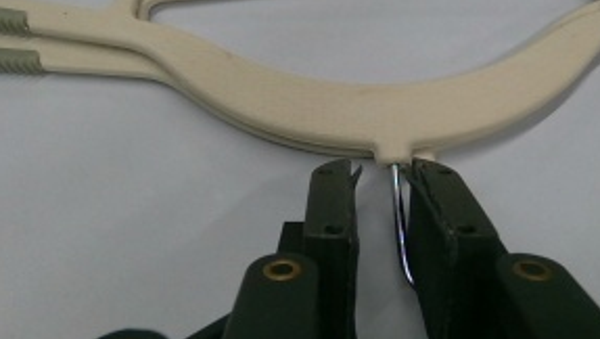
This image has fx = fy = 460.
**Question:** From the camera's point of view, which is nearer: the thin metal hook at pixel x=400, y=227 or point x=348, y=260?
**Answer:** point x=348, y=260

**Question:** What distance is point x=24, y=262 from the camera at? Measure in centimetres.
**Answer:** 11.3 centimetres

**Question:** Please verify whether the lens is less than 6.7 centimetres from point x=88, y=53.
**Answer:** no

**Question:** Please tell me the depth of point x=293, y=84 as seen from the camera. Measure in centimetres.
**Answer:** 11.7 centimetres

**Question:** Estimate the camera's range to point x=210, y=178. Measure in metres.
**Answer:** 0.120 metres

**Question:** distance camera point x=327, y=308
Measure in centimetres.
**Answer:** 7.4 centimetres

